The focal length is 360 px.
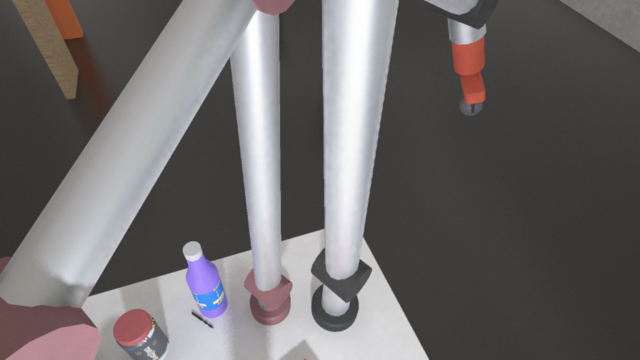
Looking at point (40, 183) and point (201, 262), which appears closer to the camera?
point (201, 262)

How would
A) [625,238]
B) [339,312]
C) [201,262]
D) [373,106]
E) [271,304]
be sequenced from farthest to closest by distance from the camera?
[625,238] → [339,312] → [271,304] → [201,262] → [373,106]

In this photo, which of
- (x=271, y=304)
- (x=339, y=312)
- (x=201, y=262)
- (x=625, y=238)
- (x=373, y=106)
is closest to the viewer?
(x=373, y=106)

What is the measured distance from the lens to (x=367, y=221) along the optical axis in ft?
5.675

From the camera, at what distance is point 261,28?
33.7 cm

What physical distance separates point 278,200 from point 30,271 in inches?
13.00

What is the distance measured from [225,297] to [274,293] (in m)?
0.152

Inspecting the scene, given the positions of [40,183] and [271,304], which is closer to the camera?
[271,304]

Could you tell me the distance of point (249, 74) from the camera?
0.368 metres

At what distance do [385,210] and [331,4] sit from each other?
156.5 centimetres

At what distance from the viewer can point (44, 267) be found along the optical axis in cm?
22.2

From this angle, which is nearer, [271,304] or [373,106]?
[373,106]

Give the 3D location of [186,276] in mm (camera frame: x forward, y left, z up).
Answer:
(685, 251, -181)

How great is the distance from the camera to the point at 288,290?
734mm

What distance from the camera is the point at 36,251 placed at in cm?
22.4

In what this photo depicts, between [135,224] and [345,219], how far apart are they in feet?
4.805

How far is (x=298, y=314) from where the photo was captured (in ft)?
2.614

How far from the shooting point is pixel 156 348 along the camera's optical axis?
68.0 centimetres

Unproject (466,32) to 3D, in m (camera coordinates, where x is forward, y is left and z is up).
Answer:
(0.607, -0.244, 0.247)

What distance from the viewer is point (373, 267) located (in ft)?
2.902

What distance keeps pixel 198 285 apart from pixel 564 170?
2.113 meters

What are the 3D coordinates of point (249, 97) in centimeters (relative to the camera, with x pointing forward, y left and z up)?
(38.7, 7.5, 8.8)

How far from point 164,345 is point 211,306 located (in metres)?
0.109
